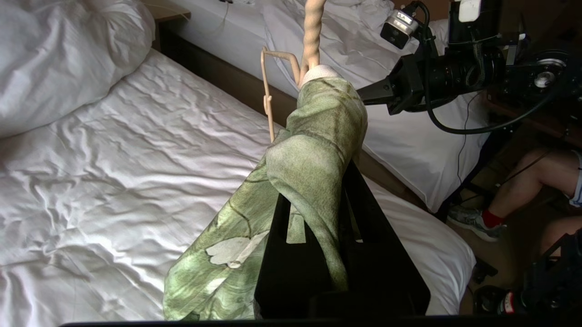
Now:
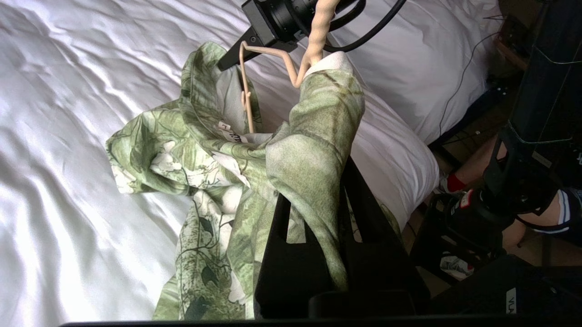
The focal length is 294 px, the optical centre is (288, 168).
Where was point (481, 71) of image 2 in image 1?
[481, 117]
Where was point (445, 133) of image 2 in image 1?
[466, 179]
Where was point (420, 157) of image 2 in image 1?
[451, 251]
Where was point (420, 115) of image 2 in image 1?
[435, 171]
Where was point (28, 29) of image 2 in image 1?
[101, 266]
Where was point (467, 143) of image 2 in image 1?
[491, 172]
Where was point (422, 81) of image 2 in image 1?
[427, 142]
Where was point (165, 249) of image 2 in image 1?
out of view
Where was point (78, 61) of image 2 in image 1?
[141, 280]
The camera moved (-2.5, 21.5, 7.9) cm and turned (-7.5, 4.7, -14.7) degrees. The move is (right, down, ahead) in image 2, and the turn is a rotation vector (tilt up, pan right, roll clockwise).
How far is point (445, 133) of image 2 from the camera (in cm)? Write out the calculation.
In image 1: (466, 179)
Lens distortion: small
Without the rotation = (466, 179) rotated by (7.5, -4.7, 14.7) degrees = (431, 181)
Parallax in y = 181 - 133 = 48 px
Pixels from centre = 181 - 168 = 13 px
Depth = (focal length * move down - pixels from centre * move ahead) / parallax = (294 * 21.5 - 13 * 7.9) / 48 = (6321 - 102.7) / 48 = 6218.3 / 48 = 129.5 cm
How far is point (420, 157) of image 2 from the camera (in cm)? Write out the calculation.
In image 1: (451, 251)
Lens distortion: small
Without the rotation = (451, 251) rotated by (7.5, -4.7, 14.7) degrees = (397, 241)
Parallax in y = 241 - 157 = 84 px
Pixels from centre = 241 - 168 = 73 px
Depth = (focal length * move down - pixels from centre * move ahead) / parallax = (294 * 21.5 - 73 * 7.9) / 84 = (6321 - 576.7) / 84 = 5744.3 / 84 = 68.4 cm
